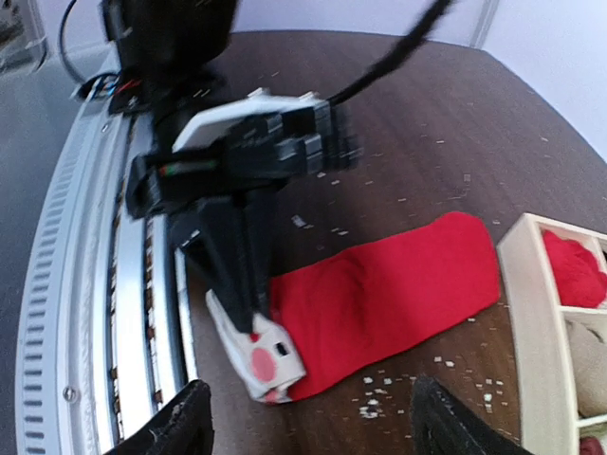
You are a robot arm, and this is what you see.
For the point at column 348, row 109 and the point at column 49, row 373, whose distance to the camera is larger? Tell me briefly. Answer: That's the point at column 348, row 109.
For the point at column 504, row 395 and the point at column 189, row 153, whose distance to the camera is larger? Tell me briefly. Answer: That's the point at column 504, row 395.
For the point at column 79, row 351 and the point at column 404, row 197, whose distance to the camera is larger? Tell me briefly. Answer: That's the point at column 404, row 197.
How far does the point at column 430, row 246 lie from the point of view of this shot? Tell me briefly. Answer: Depth: 24.2 centimeters.
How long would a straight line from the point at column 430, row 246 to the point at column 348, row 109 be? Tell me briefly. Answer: Best guess: 20.7 centimeters.
